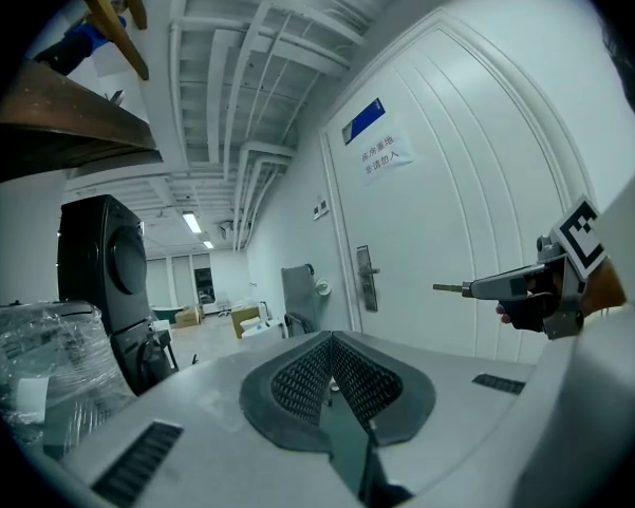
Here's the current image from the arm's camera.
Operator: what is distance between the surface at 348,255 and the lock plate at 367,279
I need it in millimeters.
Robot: The actual distance between the surface at 348,255 and the lock plate at 367,279 is close to 197mm.
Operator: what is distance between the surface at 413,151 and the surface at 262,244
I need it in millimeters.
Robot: The actual distance between the surface at 413,151 and the surface at 262,244 is close to 2779mm.
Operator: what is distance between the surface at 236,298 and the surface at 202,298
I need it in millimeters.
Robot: The actual distance between the surface at 236,298 and the surface at 202,298 is close to 994mm.
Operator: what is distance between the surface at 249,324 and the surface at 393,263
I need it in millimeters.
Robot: The actual distance between the surface at 249,324 and the surface at 393,263 is close to 3022mm.
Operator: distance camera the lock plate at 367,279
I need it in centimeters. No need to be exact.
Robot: The lock plate at 367,279 is at a depth of 76cm.
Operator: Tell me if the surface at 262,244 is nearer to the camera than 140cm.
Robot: No
